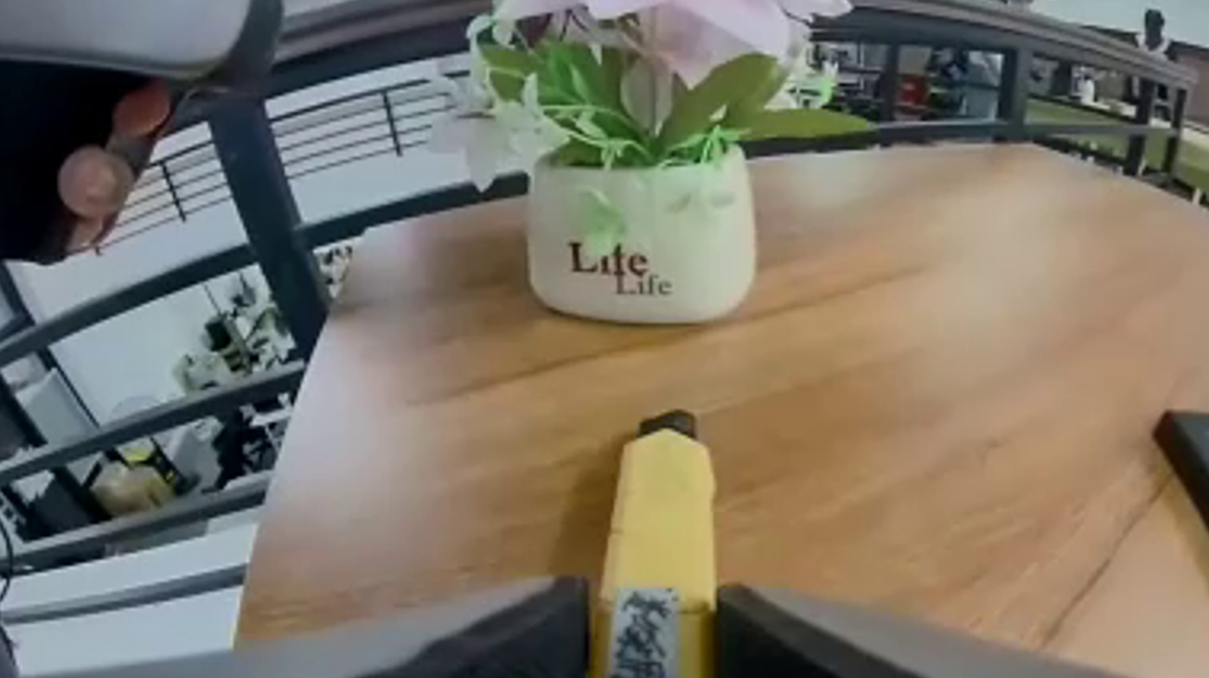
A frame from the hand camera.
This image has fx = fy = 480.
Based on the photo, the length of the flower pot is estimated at 11.7 cm.
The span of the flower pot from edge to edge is 7.4 cm.
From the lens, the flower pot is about 22.8 cm away.
